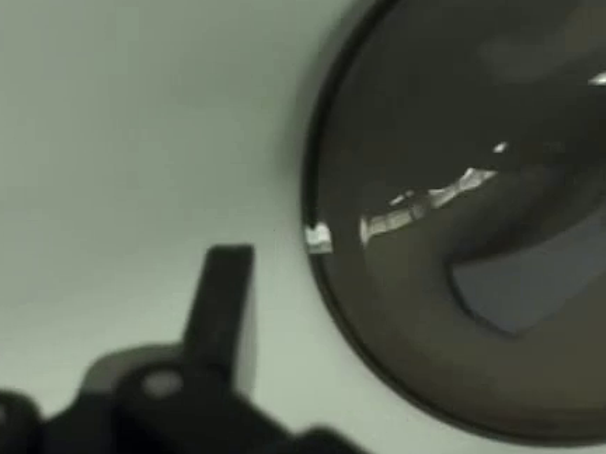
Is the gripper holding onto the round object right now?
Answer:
No, the gripper isn't touching the round object.
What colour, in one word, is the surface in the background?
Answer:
Green
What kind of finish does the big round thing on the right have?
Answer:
Smooth and glossy, with bright reflections
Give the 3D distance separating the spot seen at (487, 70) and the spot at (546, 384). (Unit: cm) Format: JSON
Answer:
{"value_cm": 7.0}
